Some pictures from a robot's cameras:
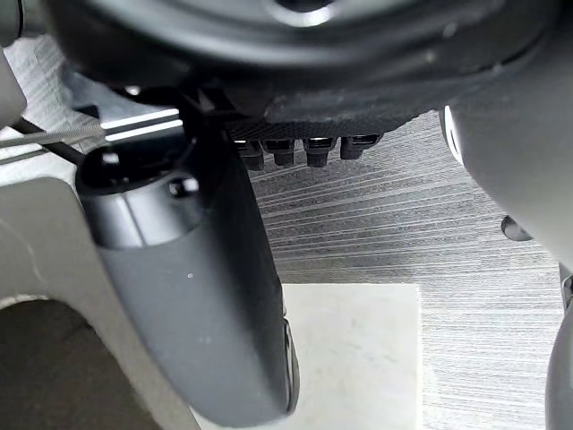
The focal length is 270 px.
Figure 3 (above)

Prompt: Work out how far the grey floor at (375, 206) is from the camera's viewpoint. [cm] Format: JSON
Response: {"result_cm": 70.0}

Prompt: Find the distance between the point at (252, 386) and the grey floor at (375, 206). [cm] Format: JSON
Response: {"result_cm": 66.3}

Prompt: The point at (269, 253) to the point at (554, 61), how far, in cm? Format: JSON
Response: {"result_cm": 10.2}

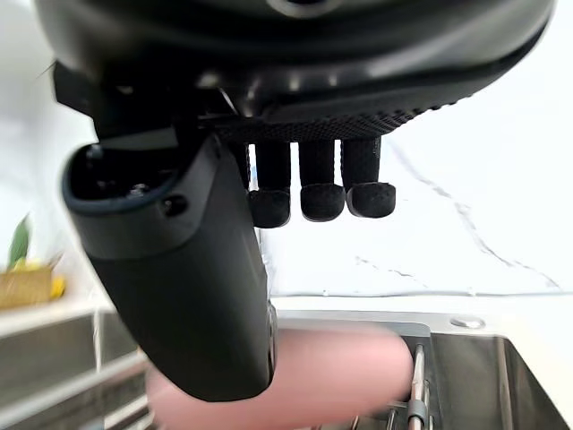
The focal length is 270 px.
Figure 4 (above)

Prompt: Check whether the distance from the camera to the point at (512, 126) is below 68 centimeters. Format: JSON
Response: {"result": true}

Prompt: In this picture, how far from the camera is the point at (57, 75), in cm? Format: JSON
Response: {"result_cm": 4.9}

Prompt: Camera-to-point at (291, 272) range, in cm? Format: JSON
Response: {"result_cm": 49.2}

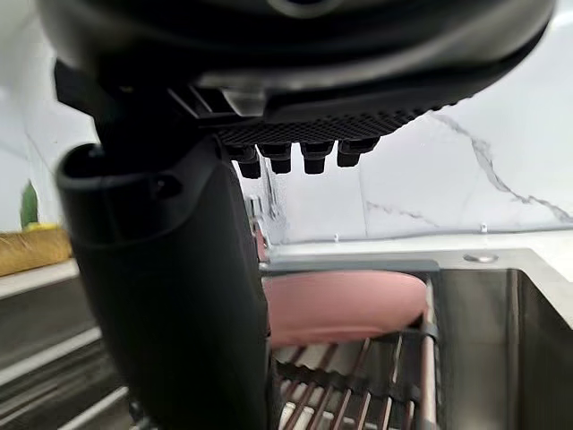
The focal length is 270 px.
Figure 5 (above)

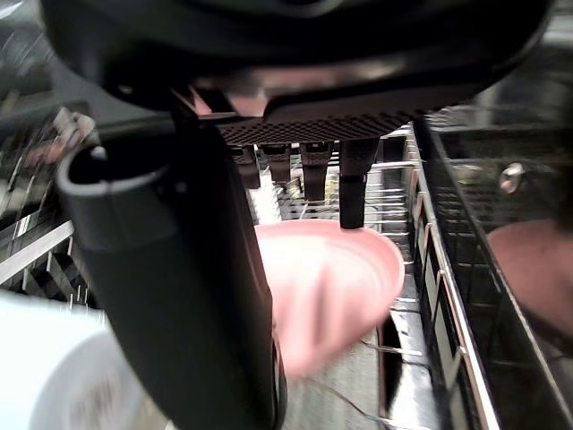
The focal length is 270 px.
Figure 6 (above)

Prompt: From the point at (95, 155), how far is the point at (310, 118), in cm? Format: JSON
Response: {"result_cm": 4.8}

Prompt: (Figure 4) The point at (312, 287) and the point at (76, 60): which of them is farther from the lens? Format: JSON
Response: {"result": "point at (312, 287)"}

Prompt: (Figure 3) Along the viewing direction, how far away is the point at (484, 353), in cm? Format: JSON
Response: {"result_cm": 73.7}

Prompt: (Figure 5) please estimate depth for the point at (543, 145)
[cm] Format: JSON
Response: {"result_cm": 33.8}

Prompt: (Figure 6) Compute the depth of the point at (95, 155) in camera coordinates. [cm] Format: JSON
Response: {"result_cm": 4.9}

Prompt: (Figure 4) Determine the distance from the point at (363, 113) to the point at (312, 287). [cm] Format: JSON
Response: {"result_cm": 43.6}

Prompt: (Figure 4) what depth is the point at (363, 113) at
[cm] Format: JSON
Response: {"result_cm": 6.2}

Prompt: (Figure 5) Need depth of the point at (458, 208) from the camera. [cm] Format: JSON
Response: {"result_cm": 38.8}

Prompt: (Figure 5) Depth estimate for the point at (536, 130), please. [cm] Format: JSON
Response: {"result_cm": 33.9}

